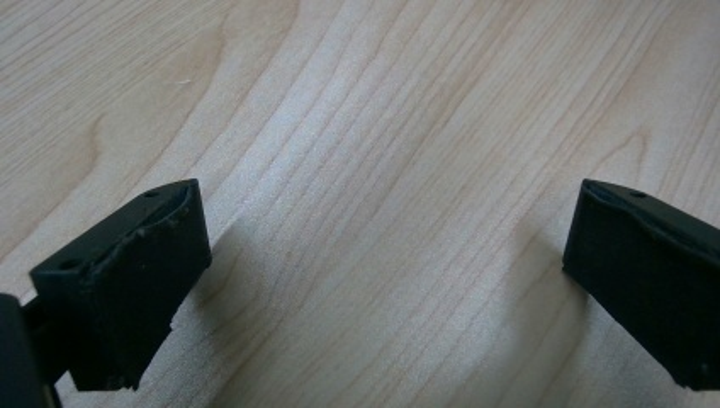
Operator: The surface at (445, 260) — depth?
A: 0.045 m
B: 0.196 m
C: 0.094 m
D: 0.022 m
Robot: C
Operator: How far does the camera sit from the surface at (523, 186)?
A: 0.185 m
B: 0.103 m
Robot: B
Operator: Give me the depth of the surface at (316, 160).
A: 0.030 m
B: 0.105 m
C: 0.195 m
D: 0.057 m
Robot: B
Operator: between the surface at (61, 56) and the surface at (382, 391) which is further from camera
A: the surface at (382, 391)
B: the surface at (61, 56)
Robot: B
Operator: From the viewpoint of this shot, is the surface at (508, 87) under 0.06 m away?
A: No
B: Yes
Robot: A
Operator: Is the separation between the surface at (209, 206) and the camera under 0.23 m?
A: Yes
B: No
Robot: A
